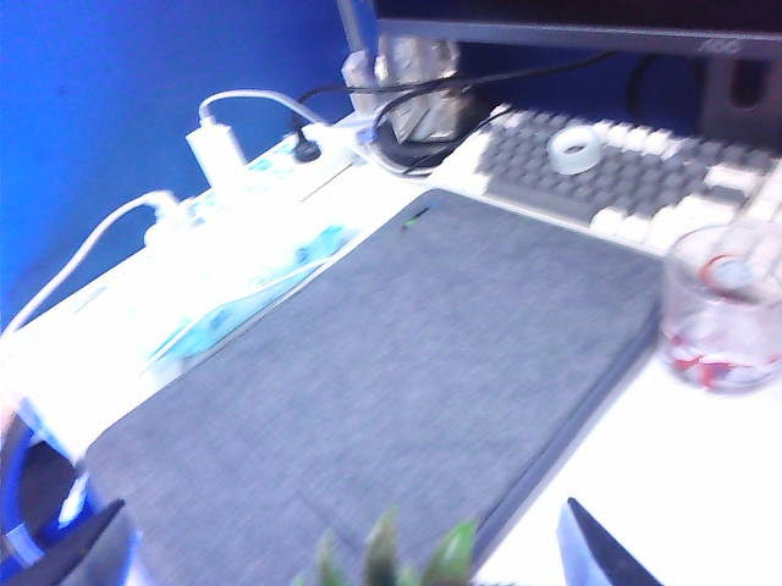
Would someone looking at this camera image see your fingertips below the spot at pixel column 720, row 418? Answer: Yes.
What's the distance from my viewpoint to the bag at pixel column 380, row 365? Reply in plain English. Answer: Its depth is about 42.6 centimetres.
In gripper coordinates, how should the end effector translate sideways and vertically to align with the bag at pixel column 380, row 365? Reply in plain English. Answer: It's 1.0 centimetres to the left and 19.0 centimetres down.
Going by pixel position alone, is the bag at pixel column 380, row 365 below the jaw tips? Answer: No.
